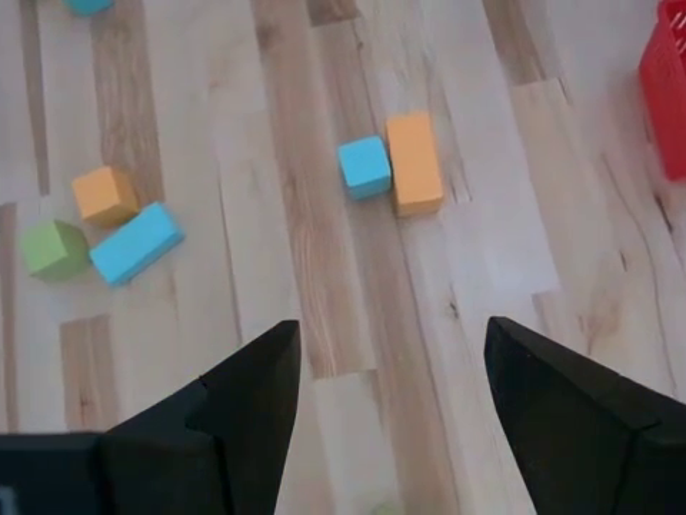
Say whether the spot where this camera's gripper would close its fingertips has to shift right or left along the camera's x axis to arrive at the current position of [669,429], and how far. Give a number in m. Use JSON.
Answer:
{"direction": "right", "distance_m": 0.028}

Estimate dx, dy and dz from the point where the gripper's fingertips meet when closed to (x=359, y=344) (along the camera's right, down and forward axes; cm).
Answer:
(-0.1, 3.9, 20.3)

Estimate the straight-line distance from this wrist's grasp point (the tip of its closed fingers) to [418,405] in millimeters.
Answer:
210

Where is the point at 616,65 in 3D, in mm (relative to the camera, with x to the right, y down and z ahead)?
(199, -139, 330)

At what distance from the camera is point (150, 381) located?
322mm

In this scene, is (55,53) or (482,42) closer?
(482,42)

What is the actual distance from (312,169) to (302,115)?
4.4 cm

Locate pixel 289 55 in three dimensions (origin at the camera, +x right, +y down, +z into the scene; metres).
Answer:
(-0.041, -0.156, 0.358)

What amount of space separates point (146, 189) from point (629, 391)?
1.140 ft

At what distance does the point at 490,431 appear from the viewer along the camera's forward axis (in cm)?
29.3

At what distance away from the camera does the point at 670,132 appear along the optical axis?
0.289 metres

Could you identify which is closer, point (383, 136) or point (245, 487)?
point (245, 487)

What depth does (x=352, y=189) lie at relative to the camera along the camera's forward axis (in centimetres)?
30.7

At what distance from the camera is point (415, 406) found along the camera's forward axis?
301 millimetres

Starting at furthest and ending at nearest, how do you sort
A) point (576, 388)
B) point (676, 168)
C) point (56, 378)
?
point (56, 378) → point (676, 168) → point (576, 388)

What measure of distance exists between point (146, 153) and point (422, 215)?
214 millimetres

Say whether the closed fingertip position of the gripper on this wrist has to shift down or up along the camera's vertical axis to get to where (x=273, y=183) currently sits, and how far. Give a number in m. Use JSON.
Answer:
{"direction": "up", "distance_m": 0.073}

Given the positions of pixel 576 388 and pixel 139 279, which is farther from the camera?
pixel 139 279

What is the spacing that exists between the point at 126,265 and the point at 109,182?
0.058 m

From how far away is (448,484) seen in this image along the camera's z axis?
0.290 m

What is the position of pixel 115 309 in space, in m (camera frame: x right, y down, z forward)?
(-0.164, 0.038, 0.334)

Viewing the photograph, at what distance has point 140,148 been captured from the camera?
1.168 feet

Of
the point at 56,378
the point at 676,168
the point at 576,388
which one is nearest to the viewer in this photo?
the point at 576,388

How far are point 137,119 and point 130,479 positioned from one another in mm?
372

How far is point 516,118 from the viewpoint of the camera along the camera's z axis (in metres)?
0.330

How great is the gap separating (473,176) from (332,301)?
0.436 feet

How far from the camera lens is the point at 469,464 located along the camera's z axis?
291 millimetres
